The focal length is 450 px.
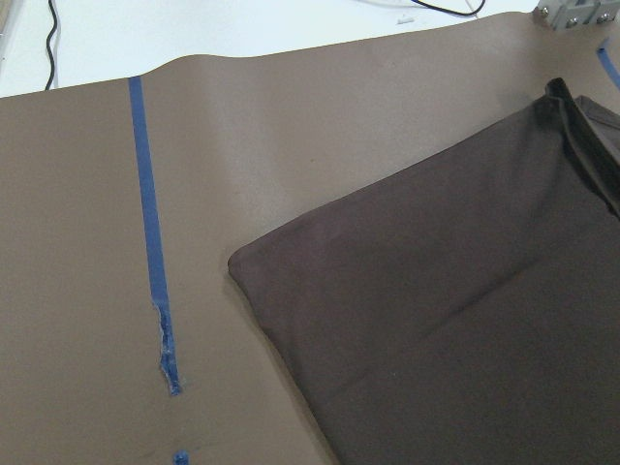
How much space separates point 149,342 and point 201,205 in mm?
98

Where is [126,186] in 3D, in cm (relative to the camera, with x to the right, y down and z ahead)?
(-13.2, -3.5, 32.2)

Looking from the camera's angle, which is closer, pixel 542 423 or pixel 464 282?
pixel 542 423

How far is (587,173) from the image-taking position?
0.340m

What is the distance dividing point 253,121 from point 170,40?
0.885 feet

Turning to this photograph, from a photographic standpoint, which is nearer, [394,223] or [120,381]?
[120,381]

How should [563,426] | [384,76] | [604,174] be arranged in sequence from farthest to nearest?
[384,76] > [604,174] > [563,426]

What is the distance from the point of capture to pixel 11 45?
52.9 cm

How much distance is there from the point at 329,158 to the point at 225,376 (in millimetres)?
172

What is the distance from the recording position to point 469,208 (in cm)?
32.2

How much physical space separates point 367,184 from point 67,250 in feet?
0.692

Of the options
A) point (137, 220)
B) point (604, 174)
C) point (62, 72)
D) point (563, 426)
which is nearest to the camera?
point (563, 426)

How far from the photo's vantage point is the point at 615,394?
26.7cm

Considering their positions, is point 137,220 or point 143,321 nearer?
point 143,321

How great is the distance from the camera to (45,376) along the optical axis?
10.34 inches

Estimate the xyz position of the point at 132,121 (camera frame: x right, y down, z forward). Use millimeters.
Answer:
(-138, -88, 349)

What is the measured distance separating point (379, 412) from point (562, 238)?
17.7 cm

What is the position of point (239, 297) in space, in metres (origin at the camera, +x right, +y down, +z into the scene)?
(-0.045, 0.040, 0.288)

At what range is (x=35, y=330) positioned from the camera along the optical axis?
0.274 m

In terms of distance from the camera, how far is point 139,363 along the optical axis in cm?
26.8

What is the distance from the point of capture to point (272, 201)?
1.053 feet

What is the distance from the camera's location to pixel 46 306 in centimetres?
28.1

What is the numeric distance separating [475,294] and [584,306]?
7.1 centimetres
